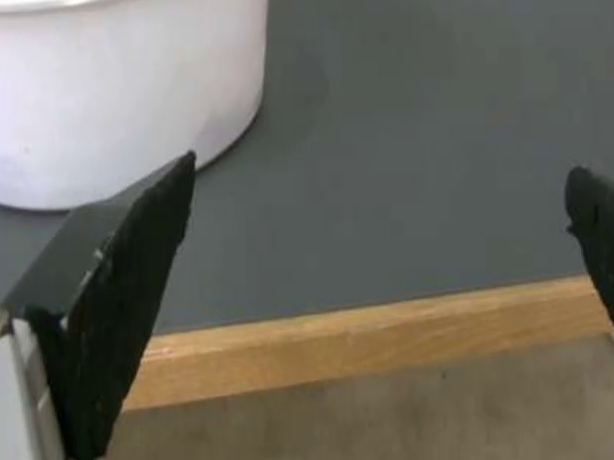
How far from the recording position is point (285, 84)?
34.6 centimetres

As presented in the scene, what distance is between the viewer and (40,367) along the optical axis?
0.08 metres

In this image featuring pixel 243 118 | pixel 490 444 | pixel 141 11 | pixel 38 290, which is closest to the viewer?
pixel 38 290

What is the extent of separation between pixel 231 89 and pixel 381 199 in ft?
0.30

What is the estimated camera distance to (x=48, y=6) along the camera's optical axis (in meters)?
0.18

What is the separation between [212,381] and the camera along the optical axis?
0.692 feet

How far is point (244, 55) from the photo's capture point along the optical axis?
265 millimetres

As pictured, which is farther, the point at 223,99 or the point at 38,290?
the point at 223,99

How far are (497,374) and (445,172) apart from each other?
3.294 feet

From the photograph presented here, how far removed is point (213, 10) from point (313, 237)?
3.70 inches

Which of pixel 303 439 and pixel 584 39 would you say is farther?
pixel 303 439

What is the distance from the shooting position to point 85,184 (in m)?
0.24

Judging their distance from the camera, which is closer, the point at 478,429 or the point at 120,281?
the point at 120,281

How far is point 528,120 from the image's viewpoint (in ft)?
1.00

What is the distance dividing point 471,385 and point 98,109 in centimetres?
108.5

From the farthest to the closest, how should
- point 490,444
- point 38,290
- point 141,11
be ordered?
1. point 490,444
2. point 141,11
3. point 38,290

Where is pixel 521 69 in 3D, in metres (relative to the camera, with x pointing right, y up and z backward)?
(0.161, 0.091, -0.351)

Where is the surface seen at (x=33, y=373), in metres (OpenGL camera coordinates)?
(-0.041, -0.016, -0.077)

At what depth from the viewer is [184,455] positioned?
108.1 cm

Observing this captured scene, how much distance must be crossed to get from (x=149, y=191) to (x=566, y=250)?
201 millimetres

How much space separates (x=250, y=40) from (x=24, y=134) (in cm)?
11.4

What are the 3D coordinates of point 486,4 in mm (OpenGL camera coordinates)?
(171, 161, -443)

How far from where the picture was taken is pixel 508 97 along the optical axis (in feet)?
1.06
